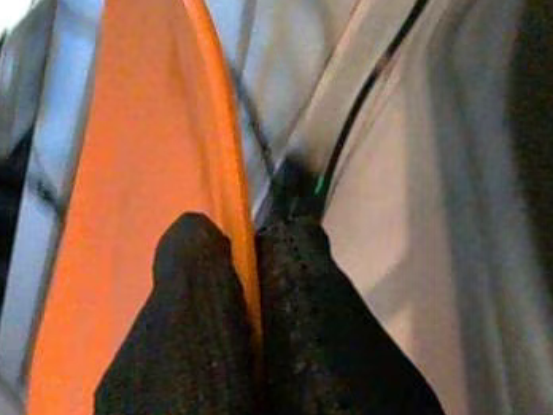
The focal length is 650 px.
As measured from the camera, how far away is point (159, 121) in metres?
0.170

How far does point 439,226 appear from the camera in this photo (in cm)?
27.7

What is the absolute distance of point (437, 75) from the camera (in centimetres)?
35.4

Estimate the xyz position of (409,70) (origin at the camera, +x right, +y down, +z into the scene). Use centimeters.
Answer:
(8.1, -8.4, 40.3)

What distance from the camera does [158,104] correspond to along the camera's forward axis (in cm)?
17.1

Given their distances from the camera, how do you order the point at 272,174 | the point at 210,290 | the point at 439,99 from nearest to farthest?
the point at 210,290, the point at 439,99, the point at 272,174

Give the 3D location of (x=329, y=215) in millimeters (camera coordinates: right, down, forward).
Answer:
(36, 6, 455)

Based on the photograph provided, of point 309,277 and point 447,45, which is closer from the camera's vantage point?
point 309,277

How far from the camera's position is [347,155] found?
46.9 centimetres

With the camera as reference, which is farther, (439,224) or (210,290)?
(439,224)

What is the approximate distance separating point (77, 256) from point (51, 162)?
328 millimetres

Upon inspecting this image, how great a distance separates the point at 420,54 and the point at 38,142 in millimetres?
323

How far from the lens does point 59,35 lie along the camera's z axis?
1.508 ft

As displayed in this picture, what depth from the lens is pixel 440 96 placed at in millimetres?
339

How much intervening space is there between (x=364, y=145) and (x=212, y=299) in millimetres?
372

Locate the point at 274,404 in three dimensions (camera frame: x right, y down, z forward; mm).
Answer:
(0, 22, 71)

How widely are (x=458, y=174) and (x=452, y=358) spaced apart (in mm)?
88

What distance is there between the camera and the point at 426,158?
1.061ft

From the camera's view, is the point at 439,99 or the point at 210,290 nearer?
the point at 210,290

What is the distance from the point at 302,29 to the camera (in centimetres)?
45.4

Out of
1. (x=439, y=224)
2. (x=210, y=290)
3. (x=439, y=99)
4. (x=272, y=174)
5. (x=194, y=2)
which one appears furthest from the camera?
(x=272, y=174)

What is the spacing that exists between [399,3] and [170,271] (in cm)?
38.3
